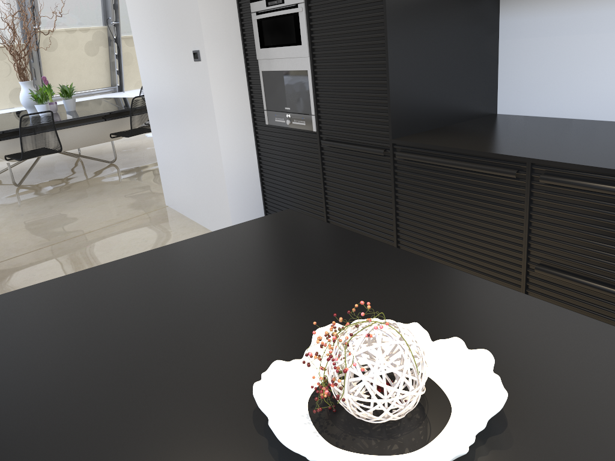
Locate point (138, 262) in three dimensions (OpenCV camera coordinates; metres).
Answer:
(-0.45, 0.08, 1.40)

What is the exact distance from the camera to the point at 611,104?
2516mm

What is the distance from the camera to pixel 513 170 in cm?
210

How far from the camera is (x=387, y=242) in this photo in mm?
2897

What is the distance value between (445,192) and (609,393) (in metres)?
1.75

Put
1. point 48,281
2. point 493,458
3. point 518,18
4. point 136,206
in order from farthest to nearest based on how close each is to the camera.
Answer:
point 136,206 → point 518,18 → point 48,281 → point 493,458

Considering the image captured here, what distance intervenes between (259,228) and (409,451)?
0.96m

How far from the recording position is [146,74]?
4.54m

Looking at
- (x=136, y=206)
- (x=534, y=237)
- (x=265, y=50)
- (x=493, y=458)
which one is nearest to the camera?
(x=493, y=458)

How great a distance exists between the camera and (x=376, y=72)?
260cm

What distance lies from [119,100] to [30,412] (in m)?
7.80

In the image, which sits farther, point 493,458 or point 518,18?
point 518,18

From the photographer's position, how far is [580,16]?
99.3 inches

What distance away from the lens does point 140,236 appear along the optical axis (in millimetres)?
4287

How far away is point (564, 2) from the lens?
2568 millimetres

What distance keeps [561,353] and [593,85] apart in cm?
216

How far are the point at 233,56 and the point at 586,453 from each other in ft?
11.0

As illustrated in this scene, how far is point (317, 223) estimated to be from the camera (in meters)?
1.55

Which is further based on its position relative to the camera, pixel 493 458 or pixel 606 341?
pixel 606 341

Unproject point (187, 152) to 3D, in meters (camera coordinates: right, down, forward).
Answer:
(-0.96, -0.62, 4.22)

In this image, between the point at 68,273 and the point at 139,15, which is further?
the point at 139,15

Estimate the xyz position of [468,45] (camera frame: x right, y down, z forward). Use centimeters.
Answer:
(84, -97, 278)

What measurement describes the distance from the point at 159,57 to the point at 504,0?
8.50ft
